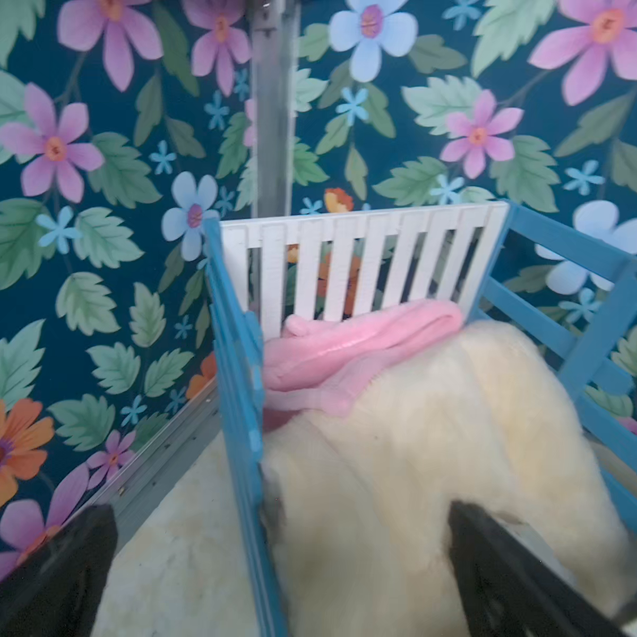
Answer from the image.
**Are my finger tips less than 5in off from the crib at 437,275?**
No

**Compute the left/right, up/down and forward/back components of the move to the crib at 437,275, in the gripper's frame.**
6.1in right, 1.5in down and 11.3in forward

